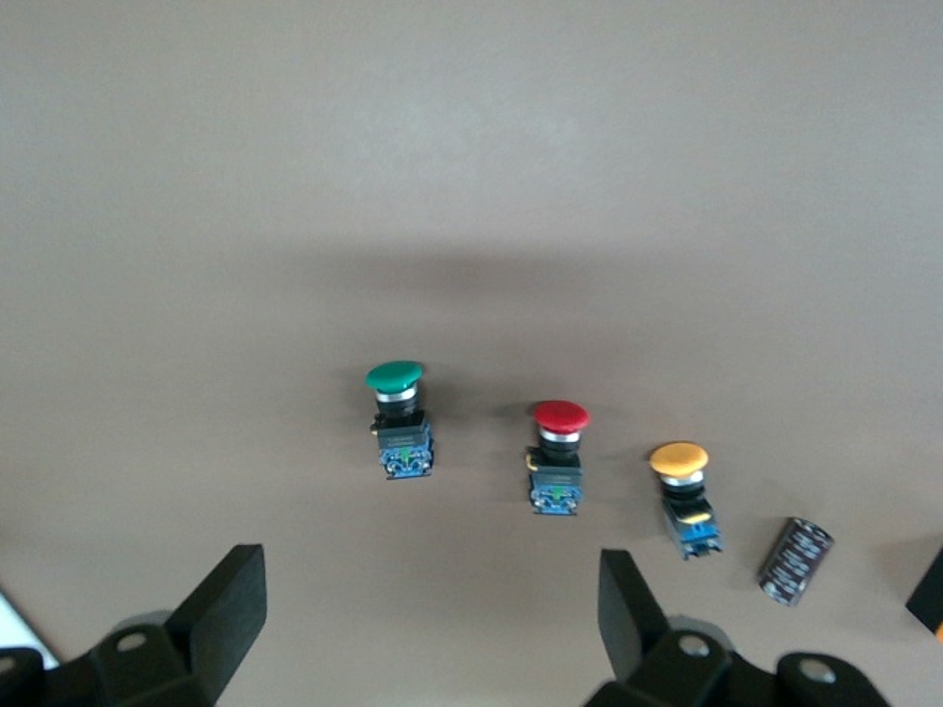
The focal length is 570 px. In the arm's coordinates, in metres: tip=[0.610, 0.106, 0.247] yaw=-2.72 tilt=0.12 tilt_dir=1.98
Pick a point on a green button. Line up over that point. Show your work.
Green button: at (398, 420)
Going straight down, the gripper lands at: (456, 356)
Gap right in the picture ≈ -0.040 m
Gap up in the picture ≈ -0.039 m
Picture right, in the arm's axes = (cos(yaw), sin(yaw)) = (cos(-2.72), sin(-2.72)) = (-0.912, -0.409)
Picture up, in the arm's axes = (-sin(yaw), cos(yaw)) = (0.409, -0.912)
Move = gap right · picture right + gap up · picture up = -0.040 · (-0.912, -0.409) + (-0.039) · (0.409, -0.912) = (0.021, 0.052) m
Target = tip + move = (0.610, 0.106) + (0.021, 0.052) = (0.631, 0.158) m
Length of the move = √(0.021² + 0.052²) = 0.056 m
Already lined up (within 0.02 m)? 0.056 ≥ 0.02, so no
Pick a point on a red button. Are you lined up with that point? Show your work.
Red button: at (559, 457)
Going straight down, the gripper lands at: (456, 356)
Gap right in the picture ≈ 0.071 m
Gap up in the picture ≈ -0.068 m
Picture right, in the arm's axes = (cos(yaw), sin(yaw)) = (cos(-2.72), sin(-2.72)) = (-0.912, -0.409)
Picture up, in the arm's axes = (-sin(yaw), cos(yaw)) = (0.409, -0.912)
Move = gap right · picture right + gap up · picture up = 0.071 · (-0.912, -0.409) + (-0.068) · (0.409, -0.912) = (-0.093, 0.033) m
Target = tip + move = (0.610, 0.106) + (-0.093, 0.033) = (0.517, 0.139) m
Length of the move = √((-0.093)² + 0.033²) = 0.099 m
Lined up (within 0.02 m)? 0.099 ≥ 0.02, so no
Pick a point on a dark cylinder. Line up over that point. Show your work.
Dark cylinder: at (793, 560)
Going straight down, the gripper lands at: (456, 356)
Gap right in the picture ≈ 0.253 m
Gap up in the picture ≈ -0.159 m
Picture right, in the arm's axes = (cos(yaw), sin(yaw)) = (cos(-2.72), sin(-2.72)) = (-0.912, -0.409)
Picture up, in the arm's axes = (-sin(yaw), cos(yaw)) = (0.409, -0.912)
Move = gap right · picture right + gap up · picture up = 0.253 · (-0.912, -0.409) + (-0.159) · (0.409, -0.912) = (-0.296, 0.042) m
Target = tip + move = (0.610, 0.106) + (-0.296, 0.042) = (0.314, 0.148) m
Length of the move = √((-0.296)² + 0.042²) = 0.299 m
Already lined up (within 0.02 m)? 0.299 ≥ 0.02, so no
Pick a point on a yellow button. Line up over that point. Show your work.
Yellow button: at (682, 494)
Going straight down, the gripper lands at: (456, 356)
Gap right in the picture ≈ 0.161 m
Gap up in the picture ≈ -0.098 m
Picture right, in the arm's axes = (cos(yaw), sin(yaw)) = (cos(-2.72), sin(-2.72)) = (-0.912, -0.409)
Picture up, in the arm's axes = (-sin(yaw), cos(yaw)) = (0.409, -0.912)
Move = gap right · picture right + gap up · picture up = 0.161 · (-0.912, -0.409) + (-0.098) · (0.409, -0.912) = (-0.187, 0.024) m
Target = tip + move = (0.610, 0.106) + (-0.187, 0.024) = (0.423, 0.130) m
Length of the move = √((-0.187)² + 0.024²) = 0.189 m
Already lined up (within 0.02 m)? 0.189 ≥ 0.02, so no
